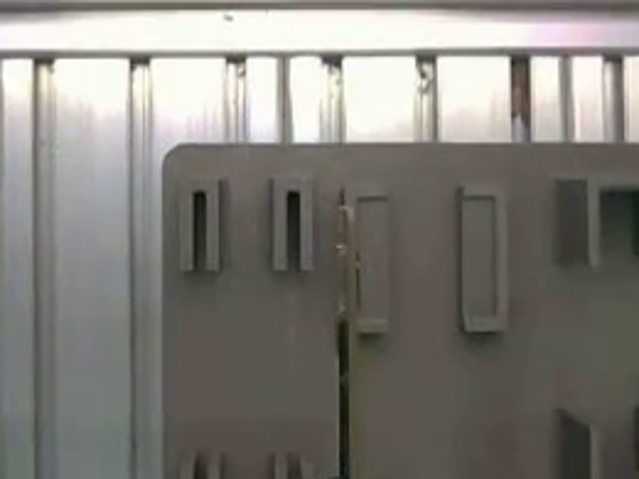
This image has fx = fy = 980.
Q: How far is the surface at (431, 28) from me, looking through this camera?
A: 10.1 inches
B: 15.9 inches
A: B
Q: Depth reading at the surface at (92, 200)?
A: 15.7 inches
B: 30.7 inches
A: A
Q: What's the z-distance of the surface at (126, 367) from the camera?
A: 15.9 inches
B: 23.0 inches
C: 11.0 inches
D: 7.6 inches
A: A
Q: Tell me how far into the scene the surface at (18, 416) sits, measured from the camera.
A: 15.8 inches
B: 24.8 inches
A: A
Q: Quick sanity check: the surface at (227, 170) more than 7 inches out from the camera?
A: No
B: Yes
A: B
